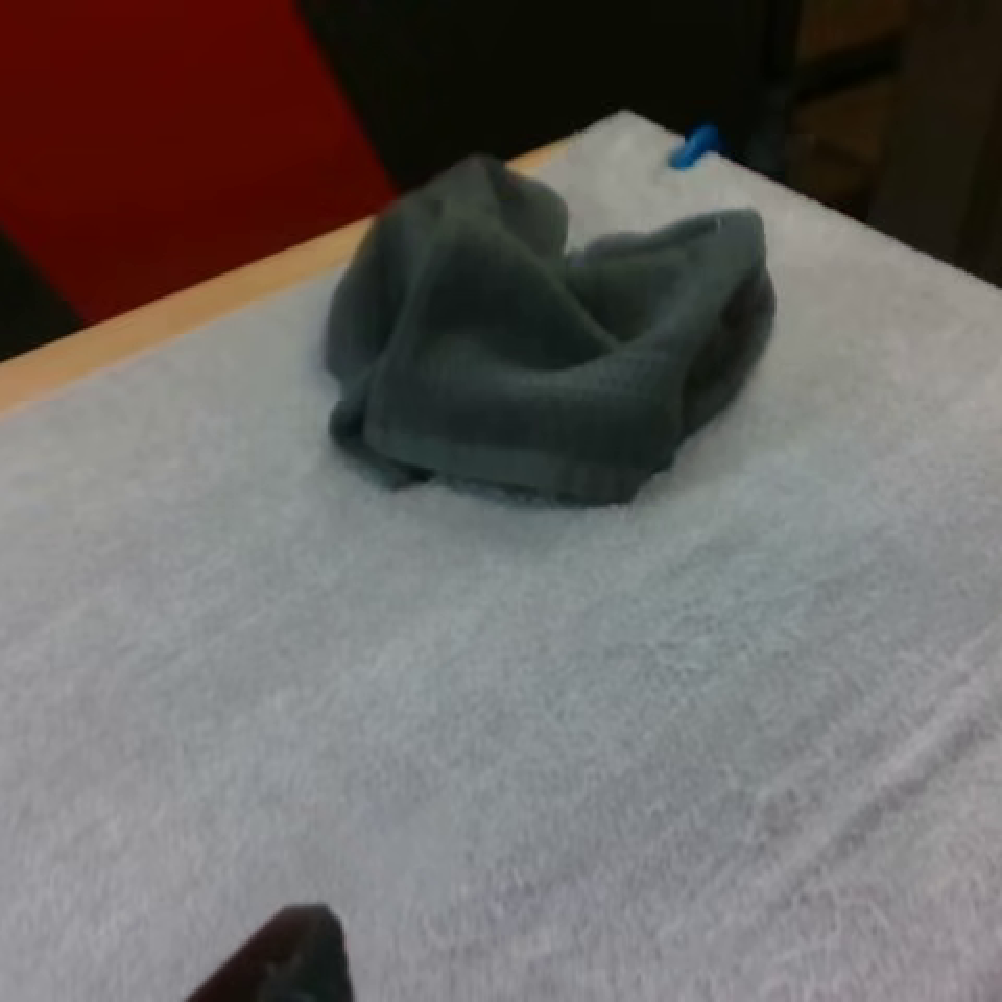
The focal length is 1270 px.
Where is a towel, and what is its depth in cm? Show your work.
Pixel: (543, 345)
Opposite edges: (333, 300), (742, 383)
Apparent span = sqrt((742 - 333)^2 + (383 - 300)^2) = 417 px
Actual span: about 20.3 cm
Distance = focal length * actual span / apparent span = 1270 * 20.3 / 417 = 61.8 cm
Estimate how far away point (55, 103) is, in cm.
82.0
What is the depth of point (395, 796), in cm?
46.2
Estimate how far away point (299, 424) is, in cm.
59.5
